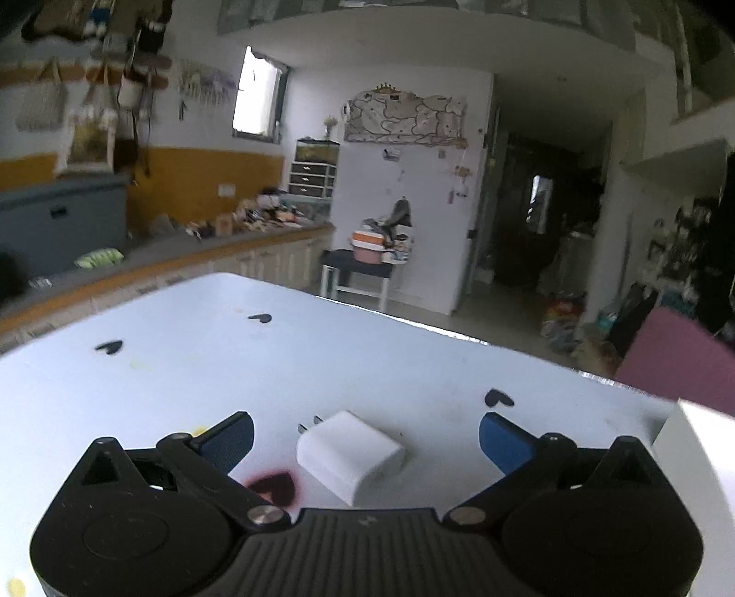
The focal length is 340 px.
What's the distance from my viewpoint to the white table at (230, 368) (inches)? 10.9
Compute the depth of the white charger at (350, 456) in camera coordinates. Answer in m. 0.170
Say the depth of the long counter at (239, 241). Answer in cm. 174.7
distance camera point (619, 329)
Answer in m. 1.610
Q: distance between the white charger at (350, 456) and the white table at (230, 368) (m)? 0.155
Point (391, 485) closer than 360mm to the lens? Yep.
